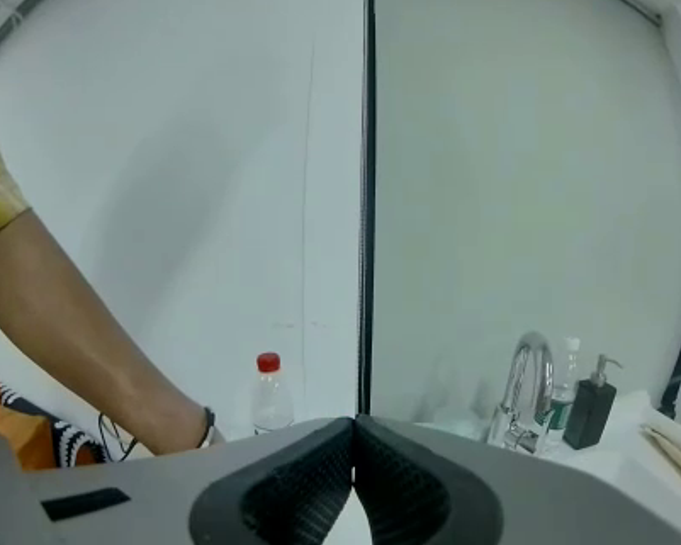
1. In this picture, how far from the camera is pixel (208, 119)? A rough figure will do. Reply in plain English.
From where the picture was taken, pixel (208, 119) is about 45 centimetres away.
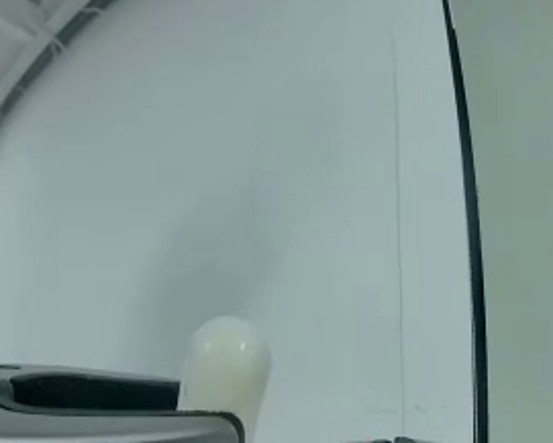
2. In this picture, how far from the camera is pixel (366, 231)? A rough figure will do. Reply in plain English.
From where the picture was taken, pixel (366, 231) is about 45 centimetres away.
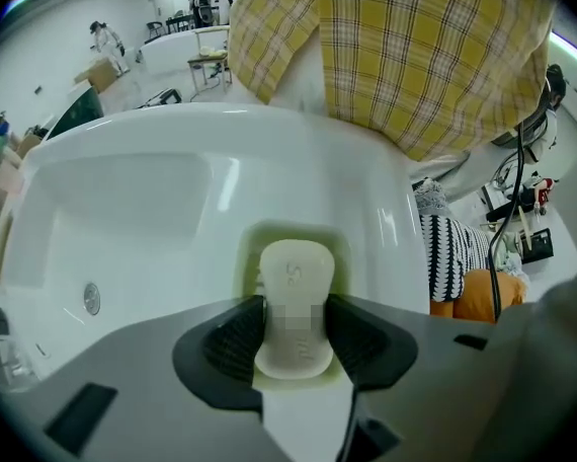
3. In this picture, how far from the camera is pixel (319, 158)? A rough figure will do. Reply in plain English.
From where the picture was taken, pixel (319, 158) is about 14 centimetres away.
